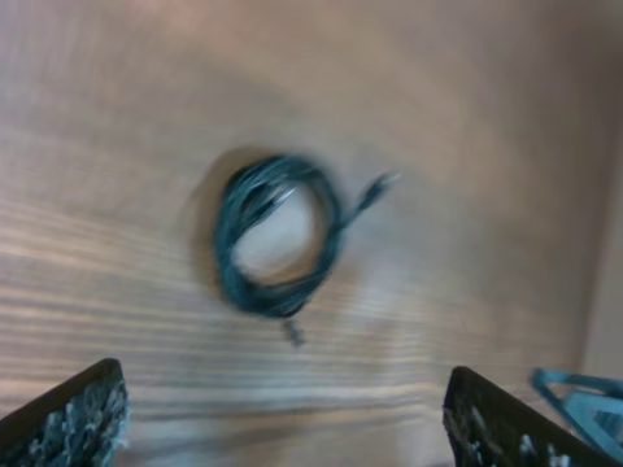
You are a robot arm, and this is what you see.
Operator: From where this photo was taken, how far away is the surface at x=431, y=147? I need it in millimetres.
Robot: ~411 millimetres
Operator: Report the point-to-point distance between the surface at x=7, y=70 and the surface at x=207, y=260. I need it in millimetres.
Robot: ~146 millimetres
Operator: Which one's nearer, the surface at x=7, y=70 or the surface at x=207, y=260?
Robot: the surface at x=7, y=70
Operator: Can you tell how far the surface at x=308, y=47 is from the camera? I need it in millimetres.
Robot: ~300 millimetres
